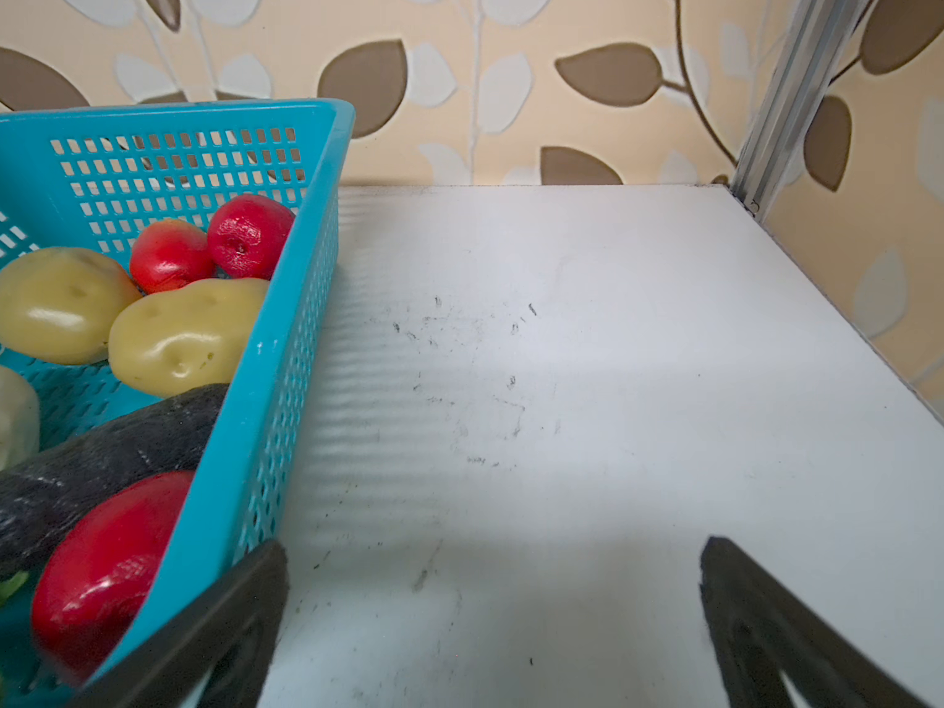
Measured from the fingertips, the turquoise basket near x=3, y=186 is 40.5 cm away.
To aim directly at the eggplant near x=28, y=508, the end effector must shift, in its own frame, down.
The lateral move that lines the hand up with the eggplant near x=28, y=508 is 15.6 cm left.
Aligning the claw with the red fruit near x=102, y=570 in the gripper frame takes 11.5 cm left and 2.9 cm down.
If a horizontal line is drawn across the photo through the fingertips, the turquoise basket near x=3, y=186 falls above it.
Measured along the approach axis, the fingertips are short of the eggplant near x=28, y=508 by 4.0 cm.
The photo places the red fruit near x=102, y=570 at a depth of 12.4 cm.
